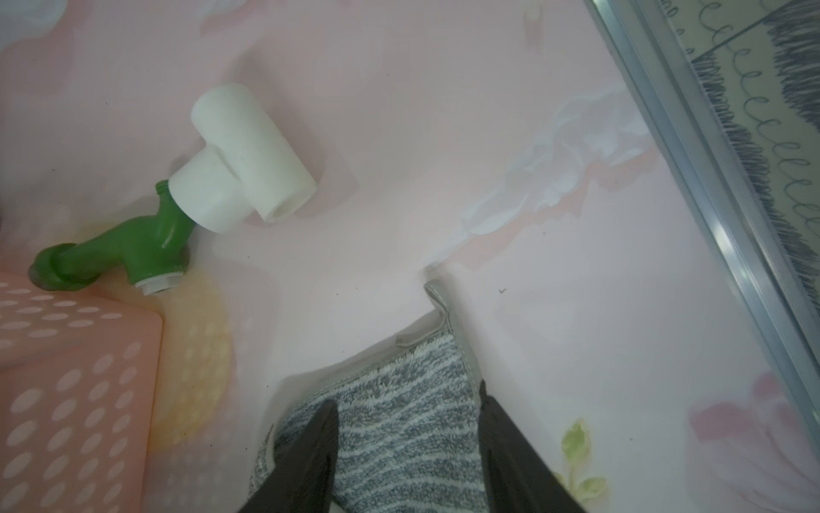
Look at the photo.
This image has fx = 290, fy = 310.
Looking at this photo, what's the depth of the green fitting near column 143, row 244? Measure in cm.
16.7

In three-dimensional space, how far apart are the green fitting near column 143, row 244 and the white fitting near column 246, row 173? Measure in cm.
8.3

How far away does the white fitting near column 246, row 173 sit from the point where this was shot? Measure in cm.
14.4

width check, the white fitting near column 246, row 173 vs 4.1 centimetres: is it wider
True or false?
True

